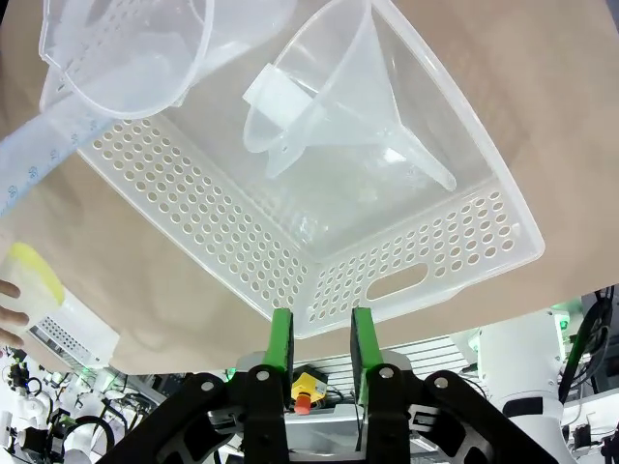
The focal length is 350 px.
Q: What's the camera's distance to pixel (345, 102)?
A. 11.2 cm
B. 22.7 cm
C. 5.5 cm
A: B
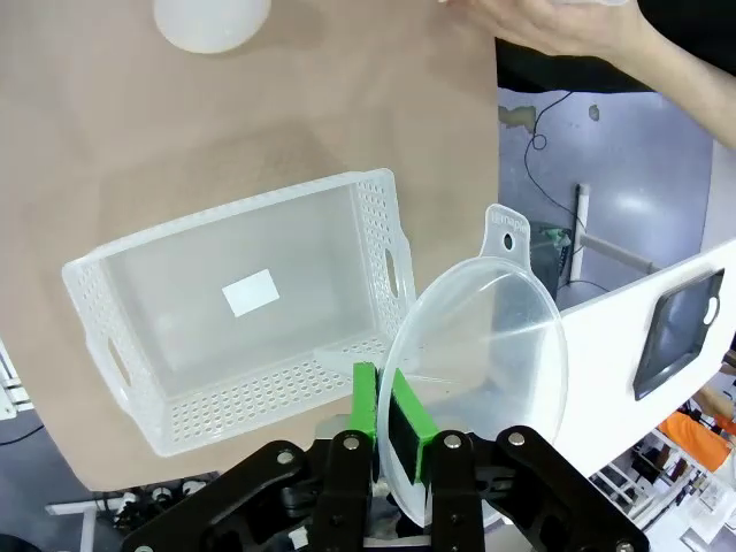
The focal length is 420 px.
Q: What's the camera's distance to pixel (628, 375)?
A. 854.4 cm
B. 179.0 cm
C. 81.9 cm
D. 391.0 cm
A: C
